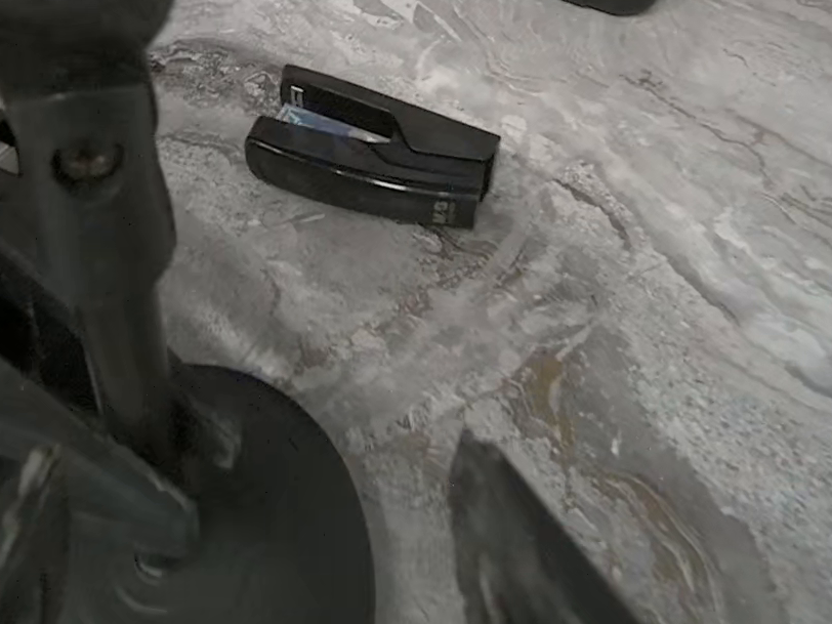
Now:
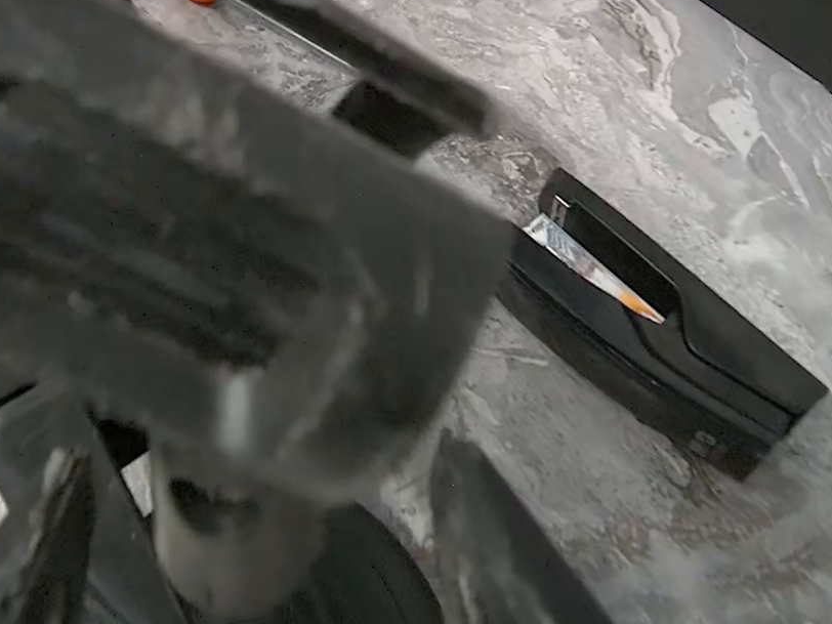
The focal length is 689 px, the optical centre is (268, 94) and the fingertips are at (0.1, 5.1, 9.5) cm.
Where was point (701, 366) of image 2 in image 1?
[422, 157]
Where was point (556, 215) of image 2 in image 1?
[296, 101]
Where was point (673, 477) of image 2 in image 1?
[431, 249]
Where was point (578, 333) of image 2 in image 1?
[337, 175]
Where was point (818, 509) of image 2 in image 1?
[521, 224]
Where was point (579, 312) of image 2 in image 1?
[332, 156]
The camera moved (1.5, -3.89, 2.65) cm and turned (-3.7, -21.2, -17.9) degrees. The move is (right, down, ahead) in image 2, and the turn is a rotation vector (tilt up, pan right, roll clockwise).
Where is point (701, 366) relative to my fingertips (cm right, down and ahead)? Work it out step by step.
Match in image 1: (422, 157)
Lens distortion: small, but non-square pixels can throw off triangulation
Depth by eye ≈ 21.7 cm
Right of the camera ≈ 13.7 cm
Down from the camera ≈ 8.0 cm
From the fingertips = (right, down, depth) − fingertips = (13.7, 8.0, 21.7) − (0.1, 5.1, 9.5) = (13.6, 2.9, 12.2) cm
Between the fingers? no
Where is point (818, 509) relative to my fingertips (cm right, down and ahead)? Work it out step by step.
Match in image 1: (521, 224)
Lens distortion: small, but non-square pixels can throw off triangulation
Depth by eye ≈ 20.9 cm
Right of the camera ≈ 16.8 cm
Down from the camera ≈ 11.8 cm
From the fingertips = (right, down, depth) − fingertips = (16.8, 11.8, 20.9) − (0.1, 5.1, 9.5) = (16.7, 6.7, 11.4) cm
Between the fingers? no
